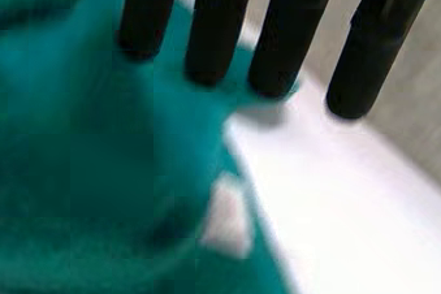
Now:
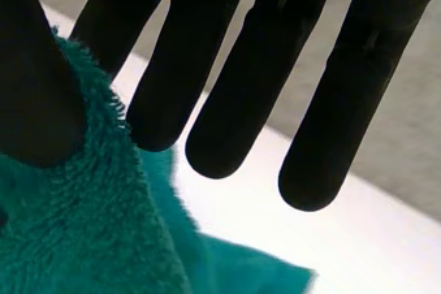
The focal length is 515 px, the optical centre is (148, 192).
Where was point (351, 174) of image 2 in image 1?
out of view
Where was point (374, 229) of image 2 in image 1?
out of view
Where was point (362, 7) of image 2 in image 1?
on the gripper
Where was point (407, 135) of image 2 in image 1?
out of view
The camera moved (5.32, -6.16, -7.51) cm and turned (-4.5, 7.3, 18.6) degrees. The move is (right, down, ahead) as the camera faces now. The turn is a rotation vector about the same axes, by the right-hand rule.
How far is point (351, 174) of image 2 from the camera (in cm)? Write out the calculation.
Same point in image 1: out of view, so can't triangulate
Depth by eye ≈ 63.2 cm
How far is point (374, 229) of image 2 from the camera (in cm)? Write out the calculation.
Same point in image 1: out of view, so can't triangulate
Depth by eye ≈ 51.7 cm
